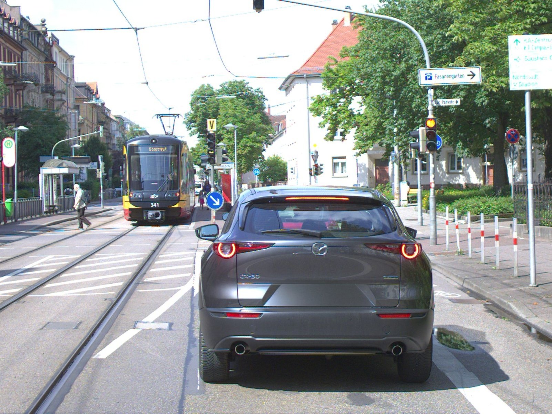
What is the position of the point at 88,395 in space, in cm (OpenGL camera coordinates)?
(-139, -139, -879)

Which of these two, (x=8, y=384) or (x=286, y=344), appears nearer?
(x=286, y=344)

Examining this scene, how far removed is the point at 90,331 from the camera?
12.3 metres

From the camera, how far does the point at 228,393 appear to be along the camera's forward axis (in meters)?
8.80

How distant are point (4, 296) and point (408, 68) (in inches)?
1305

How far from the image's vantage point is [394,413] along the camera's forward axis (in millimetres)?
8069

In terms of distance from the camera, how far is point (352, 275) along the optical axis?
8.43 metres

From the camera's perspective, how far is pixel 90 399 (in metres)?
8.40

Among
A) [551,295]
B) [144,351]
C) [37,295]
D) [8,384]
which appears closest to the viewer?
[8,384]

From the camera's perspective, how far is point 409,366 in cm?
904

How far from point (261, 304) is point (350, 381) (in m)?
0.89

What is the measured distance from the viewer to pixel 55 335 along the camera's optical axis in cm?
1212

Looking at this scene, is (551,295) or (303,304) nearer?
(303,304)

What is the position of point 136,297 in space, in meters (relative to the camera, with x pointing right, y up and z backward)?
(-1.88, -1.21, -15.90)

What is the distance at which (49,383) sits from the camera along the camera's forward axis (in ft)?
30.1

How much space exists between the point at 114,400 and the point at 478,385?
2.95m

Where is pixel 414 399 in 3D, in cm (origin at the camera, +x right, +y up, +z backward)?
(100, -138, -852)

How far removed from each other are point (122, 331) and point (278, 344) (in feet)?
14.1

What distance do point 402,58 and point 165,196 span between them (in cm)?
1330

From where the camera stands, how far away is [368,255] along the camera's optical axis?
8.49 metres

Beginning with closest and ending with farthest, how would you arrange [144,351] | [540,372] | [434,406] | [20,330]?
[434,406], [540,372], [144,351], [20,330]

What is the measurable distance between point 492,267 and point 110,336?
1007 centimetres

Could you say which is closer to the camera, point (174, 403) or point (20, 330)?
point (174, 403)
